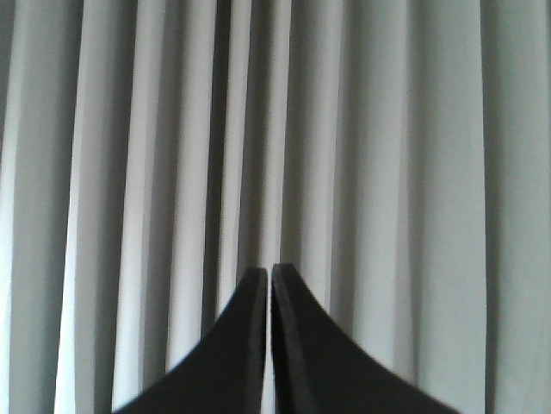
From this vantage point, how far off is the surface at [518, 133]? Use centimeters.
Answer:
78.9
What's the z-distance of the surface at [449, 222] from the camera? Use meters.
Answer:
0.793
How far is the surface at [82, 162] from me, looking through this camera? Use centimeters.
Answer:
76.4
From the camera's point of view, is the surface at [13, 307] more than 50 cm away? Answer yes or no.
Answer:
Yes
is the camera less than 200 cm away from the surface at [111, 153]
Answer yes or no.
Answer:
Yes
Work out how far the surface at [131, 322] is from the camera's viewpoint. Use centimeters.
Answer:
74.5
